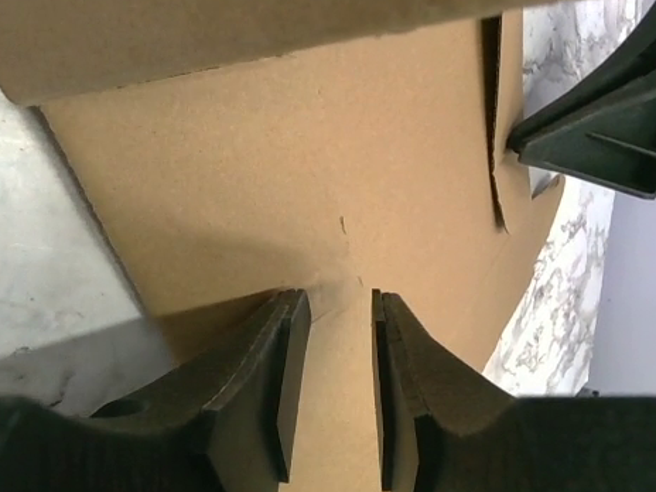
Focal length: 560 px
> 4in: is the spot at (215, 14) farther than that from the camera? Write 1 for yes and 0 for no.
0
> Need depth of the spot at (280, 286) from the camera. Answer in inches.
6.3in
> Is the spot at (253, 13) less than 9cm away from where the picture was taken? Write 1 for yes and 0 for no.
1
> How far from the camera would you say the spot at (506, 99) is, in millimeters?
282mm
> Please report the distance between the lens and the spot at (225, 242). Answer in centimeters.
14.0cm
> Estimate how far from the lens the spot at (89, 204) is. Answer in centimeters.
11.2cm
